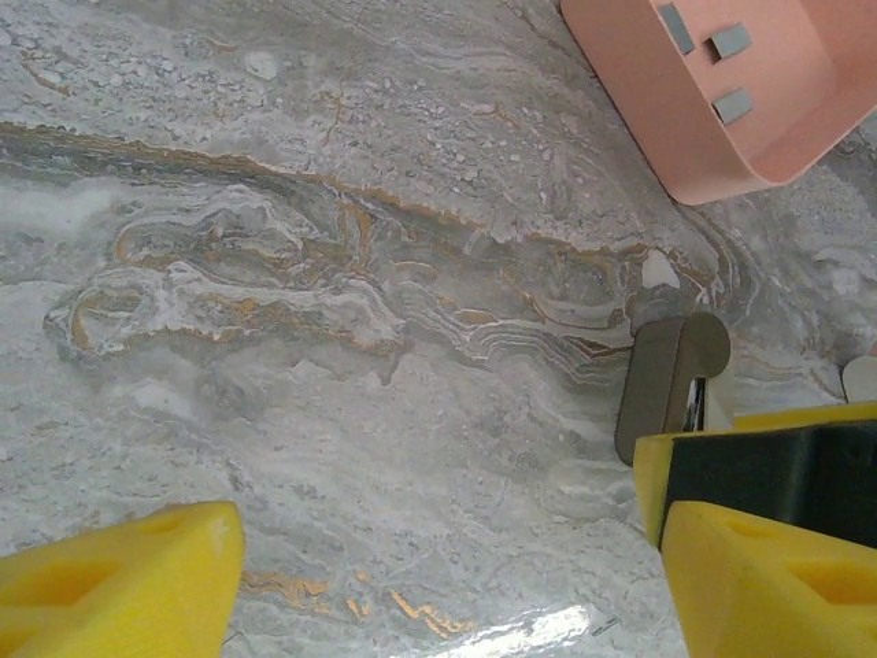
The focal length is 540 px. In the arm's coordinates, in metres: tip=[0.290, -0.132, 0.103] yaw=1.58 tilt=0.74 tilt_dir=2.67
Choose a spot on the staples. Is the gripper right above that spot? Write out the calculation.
Staples: at (728, 41)
Going straight down, the gripper lands at: (346, 486)
Gap right in the picture ≈ 0.183 m
Gap up in the picture ≈ 0.210 m
Picture right, in the arm's axes = (cos(yaw), sin(yaw)) = (cos(1.58), sin(1.58)) = (-0.009, 1.000)
Picture up, in the arm's axes = (-sin(yaw), cos(yaw)) = (-1.000, -0.009)
Move = gap right × picture right + gap up × picture up = 0.183 × (-0.009, 1.000) + 0.210 × (-1.000, -0.009) = (-0.212, 0.181) m
Target = tip + move = (0.290, -0.132) + (-0.212, 0.181) = (0.078, 0.049) m
Distance to move = √((-0.212)² + 0.181²) = 0.279 m
Lined up (within 0.02 m)? 0.279 ≥ 0.02, so no
